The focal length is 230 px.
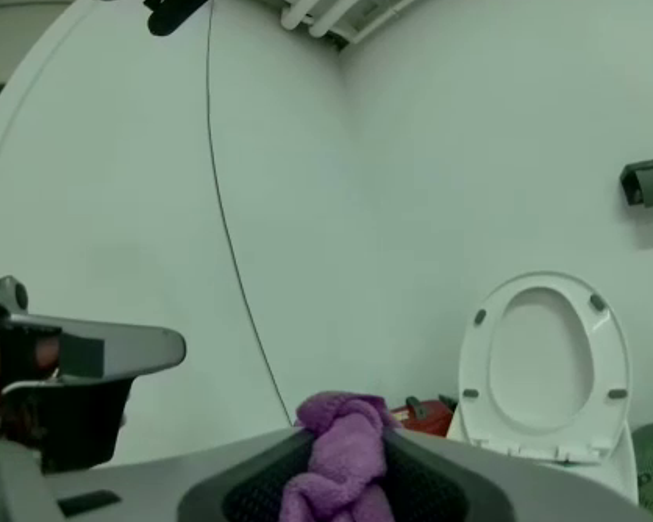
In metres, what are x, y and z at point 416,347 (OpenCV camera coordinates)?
(0.389, 0.366, 0.925)

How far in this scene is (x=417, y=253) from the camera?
988mm

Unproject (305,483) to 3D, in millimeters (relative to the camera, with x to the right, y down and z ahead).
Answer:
(-9, 79, 62)

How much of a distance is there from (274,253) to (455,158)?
0.813 metres

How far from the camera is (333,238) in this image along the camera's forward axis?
1013 mm

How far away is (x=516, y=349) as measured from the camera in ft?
1.346

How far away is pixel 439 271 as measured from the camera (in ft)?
2.958

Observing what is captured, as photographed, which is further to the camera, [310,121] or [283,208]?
[310,121]

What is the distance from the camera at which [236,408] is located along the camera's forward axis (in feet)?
1.880

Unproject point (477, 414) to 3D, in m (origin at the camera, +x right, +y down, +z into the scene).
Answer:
(0.341, 0.334, 0.395)

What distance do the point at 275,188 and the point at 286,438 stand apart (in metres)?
0.896

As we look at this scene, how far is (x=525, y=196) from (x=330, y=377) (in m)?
0.967

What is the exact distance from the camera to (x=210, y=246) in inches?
26.51

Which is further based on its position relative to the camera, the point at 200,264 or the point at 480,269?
the point at 480,269

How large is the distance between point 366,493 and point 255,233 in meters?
0.783

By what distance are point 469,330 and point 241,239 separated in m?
0.700

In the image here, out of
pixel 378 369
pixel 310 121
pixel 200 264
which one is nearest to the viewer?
pixel 200 264

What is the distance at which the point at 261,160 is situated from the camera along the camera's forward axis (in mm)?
882

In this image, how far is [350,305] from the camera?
0.969 m

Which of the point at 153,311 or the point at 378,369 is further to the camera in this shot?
the point at 378,369

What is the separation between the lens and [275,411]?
636 mm

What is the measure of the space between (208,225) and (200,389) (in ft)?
1.534

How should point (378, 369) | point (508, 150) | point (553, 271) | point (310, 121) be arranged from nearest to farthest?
point (553, 271) → point (508, 150) → point (378, 369) → point (310, 121)
